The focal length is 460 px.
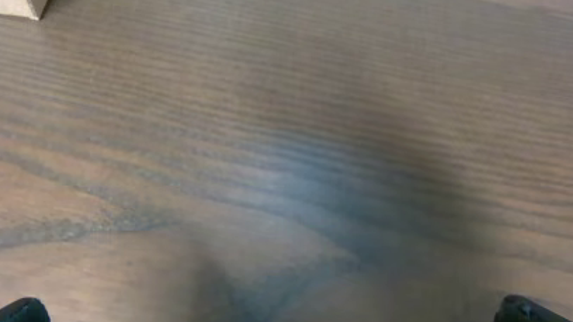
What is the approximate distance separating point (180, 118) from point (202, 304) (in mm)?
86

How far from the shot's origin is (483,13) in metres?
0.275

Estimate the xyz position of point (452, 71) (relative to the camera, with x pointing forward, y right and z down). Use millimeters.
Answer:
(249, 89, -48)

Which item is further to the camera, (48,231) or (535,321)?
(48,231)

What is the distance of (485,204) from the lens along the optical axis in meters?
0.213

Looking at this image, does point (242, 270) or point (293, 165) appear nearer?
point (242, 270)

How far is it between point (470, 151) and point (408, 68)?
5.5 centimetres

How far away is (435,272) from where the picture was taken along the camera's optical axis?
0.195 m

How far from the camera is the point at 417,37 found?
0.258 m

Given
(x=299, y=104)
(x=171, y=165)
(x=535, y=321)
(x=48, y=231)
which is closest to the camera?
(x=535, y=321)

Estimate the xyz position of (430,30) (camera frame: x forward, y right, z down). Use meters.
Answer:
(0.262, 0.081, -0.074)

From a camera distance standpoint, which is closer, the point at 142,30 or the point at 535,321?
the point at 535,321

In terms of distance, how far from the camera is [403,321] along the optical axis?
0.601ft

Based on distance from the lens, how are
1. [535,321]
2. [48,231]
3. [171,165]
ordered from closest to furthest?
1. [535,321]
2. [48,231]
3. [171,165]

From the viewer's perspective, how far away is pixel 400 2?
0.270m

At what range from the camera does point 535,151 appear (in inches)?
9.14

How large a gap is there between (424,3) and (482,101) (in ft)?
0.235

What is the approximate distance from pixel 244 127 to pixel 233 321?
88 mm

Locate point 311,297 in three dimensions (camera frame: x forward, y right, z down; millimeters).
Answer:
(182, 10, 54)

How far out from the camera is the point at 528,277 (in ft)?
0.655

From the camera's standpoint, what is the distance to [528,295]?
196 mm

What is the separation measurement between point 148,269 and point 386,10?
191 mm

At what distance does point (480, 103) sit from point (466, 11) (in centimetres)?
6.6
